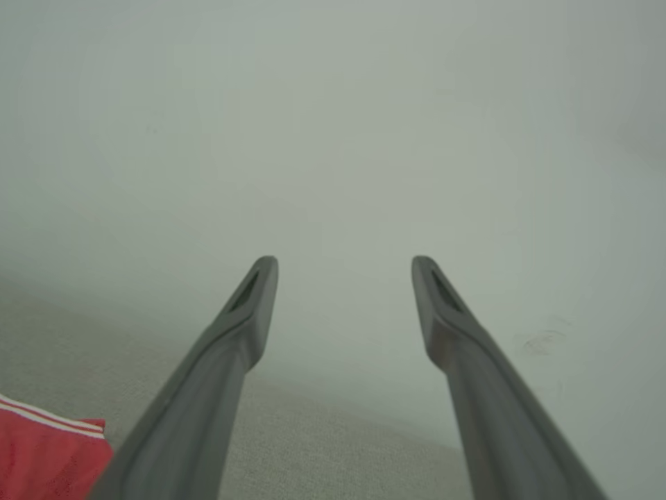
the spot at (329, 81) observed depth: 20.8 in
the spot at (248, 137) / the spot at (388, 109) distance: 9.1 in
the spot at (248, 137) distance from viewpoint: 22.0 in
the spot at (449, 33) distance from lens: 19.5 in
